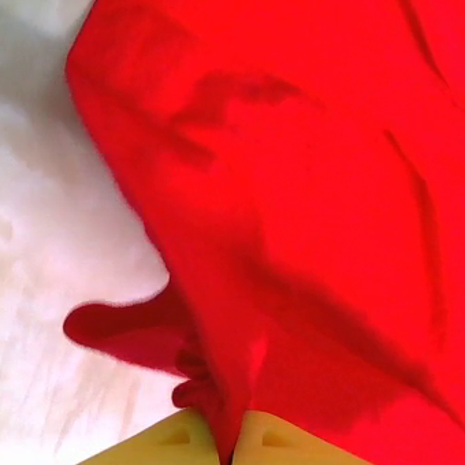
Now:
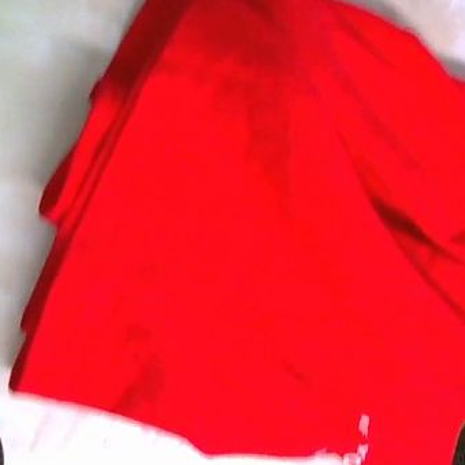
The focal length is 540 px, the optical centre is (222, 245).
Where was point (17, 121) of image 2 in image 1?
out of view
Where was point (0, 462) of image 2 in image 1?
on the gripper
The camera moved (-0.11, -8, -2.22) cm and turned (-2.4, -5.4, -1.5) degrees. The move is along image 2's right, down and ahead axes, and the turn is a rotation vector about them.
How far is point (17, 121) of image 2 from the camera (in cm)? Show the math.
Same point in image 1: out of view, so can't triangulate
Depth ≈ 18.4 cm
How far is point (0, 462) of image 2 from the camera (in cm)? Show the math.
Same point in image 1: it moves with the camera, so can't triangulate
Depth ≈ 9.6 cm
